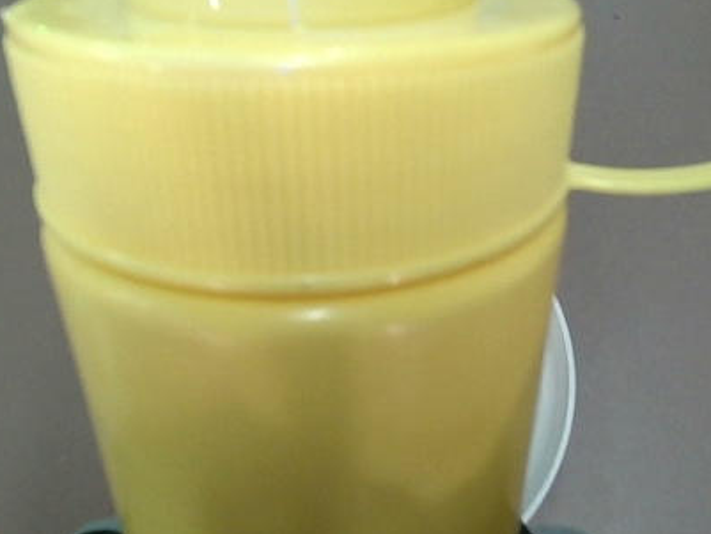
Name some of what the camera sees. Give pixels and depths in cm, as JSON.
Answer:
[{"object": "bottle", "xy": [298, 286], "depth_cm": 6.7}]

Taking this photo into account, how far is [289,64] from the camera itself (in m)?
0.06

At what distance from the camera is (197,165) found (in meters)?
0.06

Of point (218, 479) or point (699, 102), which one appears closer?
point (218, 479)

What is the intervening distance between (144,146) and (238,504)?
0.04m

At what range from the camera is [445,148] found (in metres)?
0.07

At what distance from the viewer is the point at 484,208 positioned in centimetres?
7.1

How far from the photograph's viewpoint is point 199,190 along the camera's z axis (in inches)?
2.50

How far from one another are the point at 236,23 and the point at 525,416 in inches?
2.73

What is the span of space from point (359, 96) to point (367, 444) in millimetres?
39

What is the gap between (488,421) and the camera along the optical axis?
0.09m

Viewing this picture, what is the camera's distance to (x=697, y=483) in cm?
31.1

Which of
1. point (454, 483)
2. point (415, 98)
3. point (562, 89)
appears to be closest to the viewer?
point (415, 98)

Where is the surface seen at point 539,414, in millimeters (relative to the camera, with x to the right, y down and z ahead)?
(87, 69, 321)

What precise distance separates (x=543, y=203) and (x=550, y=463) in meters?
0.25

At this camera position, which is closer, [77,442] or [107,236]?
[107,236]

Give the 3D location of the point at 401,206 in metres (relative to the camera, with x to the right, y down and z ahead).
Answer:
(0.004, -0.006, 0.066)

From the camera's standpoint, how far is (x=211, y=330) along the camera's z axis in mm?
69
